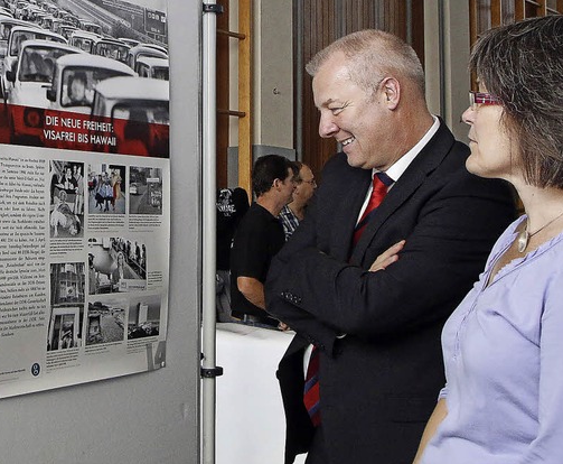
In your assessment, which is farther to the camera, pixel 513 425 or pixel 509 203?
pixel 509 203

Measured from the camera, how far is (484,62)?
4.14ft

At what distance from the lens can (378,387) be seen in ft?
5.84

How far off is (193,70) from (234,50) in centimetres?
473

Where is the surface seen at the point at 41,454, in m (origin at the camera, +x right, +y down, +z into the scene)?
(-0.51, 0.48, 1.69)

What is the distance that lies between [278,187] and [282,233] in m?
0.35

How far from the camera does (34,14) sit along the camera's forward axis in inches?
65.1

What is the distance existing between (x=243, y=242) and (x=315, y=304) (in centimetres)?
242

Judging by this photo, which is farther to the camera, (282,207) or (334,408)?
(282,207)

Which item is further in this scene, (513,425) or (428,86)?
(428,86)

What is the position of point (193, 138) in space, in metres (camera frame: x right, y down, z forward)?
(-0.23, -0.24, 2.03)

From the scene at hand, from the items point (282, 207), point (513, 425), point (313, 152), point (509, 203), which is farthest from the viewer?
point (313, 152)

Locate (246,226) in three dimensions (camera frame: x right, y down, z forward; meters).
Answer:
(-0.19, -0.03, 4.28)

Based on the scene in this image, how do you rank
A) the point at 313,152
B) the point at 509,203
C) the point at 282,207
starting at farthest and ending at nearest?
the point at 313,152 > the point at 282,207 > the point at 509,203

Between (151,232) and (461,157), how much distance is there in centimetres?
76

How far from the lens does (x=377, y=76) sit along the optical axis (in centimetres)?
194

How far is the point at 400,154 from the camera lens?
1.95 meters

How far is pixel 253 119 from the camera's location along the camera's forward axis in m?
6.61

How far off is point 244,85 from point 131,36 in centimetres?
475

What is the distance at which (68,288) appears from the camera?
67.3 inches

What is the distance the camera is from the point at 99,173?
1.77 m

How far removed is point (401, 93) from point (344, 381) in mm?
700

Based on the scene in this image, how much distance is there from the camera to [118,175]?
1811mm
